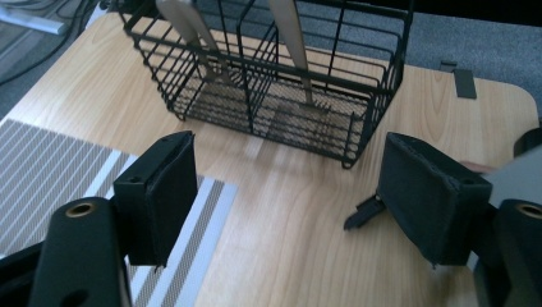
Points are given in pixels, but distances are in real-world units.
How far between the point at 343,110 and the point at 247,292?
21.1cm

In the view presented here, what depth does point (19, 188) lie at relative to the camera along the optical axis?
29.0 cm

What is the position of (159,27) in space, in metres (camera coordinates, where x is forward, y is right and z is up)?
(0.399, -0.162, 0.183)

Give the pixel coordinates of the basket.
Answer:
(275, 77)

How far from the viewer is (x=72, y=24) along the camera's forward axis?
4.739 feet

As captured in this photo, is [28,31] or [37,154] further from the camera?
[28,31]

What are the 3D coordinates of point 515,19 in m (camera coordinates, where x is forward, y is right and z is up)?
(1.003, 0.889, 0.487)

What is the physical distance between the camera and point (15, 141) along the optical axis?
0.32m

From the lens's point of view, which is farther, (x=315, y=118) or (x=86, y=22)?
(x=86, y=22)

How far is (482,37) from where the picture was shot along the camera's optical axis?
4.090 feet

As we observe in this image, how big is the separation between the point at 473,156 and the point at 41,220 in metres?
0.44

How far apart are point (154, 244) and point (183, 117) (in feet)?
0.87

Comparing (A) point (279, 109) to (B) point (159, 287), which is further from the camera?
(A) point (279, 109)

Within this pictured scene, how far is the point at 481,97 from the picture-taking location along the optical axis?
0.32m

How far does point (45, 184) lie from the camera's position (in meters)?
0.29

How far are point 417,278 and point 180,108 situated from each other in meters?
0.29

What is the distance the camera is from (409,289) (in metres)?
0.23

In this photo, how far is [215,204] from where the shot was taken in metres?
0.27
